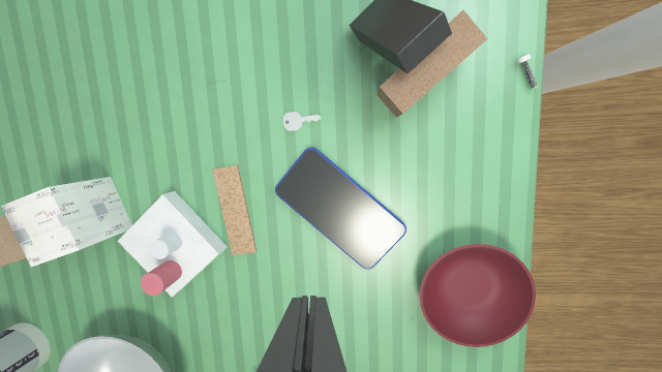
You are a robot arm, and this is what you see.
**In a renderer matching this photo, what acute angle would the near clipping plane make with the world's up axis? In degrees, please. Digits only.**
79

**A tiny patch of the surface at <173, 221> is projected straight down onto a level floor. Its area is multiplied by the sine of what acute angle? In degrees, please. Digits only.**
90

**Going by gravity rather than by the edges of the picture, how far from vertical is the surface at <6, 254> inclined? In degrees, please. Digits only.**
14

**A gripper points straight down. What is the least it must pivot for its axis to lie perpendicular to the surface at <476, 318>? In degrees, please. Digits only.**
37

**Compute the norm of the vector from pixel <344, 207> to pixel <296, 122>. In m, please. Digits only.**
0.11

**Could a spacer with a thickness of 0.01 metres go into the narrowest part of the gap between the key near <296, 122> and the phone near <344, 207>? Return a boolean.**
True

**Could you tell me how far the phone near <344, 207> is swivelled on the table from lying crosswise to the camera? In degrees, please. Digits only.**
40

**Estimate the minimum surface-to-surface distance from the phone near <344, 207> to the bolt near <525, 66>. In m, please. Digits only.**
0.18

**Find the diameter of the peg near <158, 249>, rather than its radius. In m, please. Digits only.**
0.02

